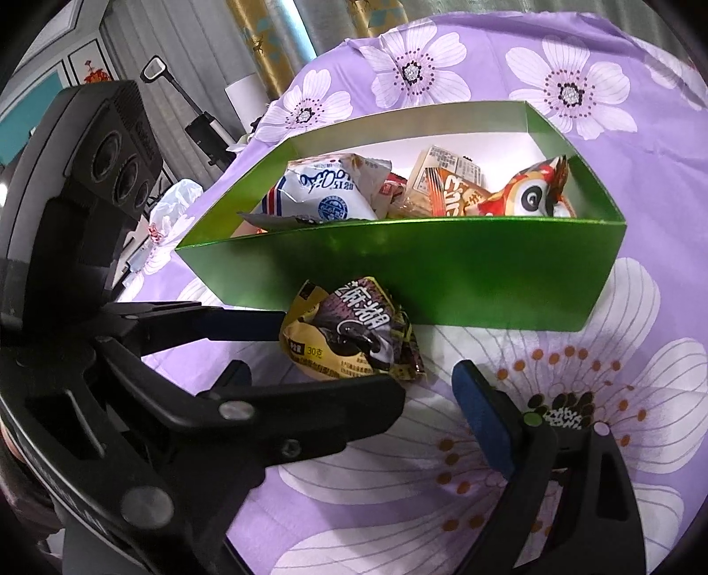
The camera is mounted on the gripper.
Seen from the camera, the spot at (x=513, y=191) lies at a depth of 106 mm.
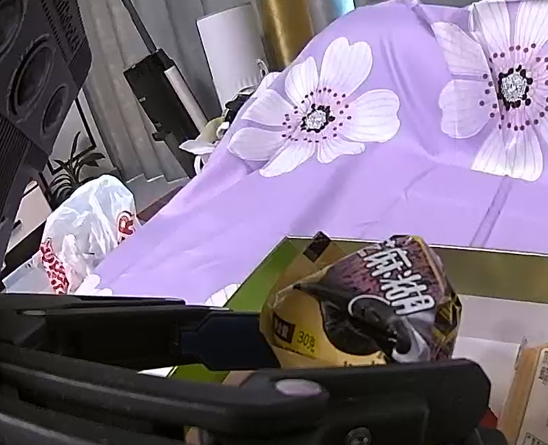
Seen from the camera, the spot at (x=124, y=97) lies at a depth of 1962 mm.
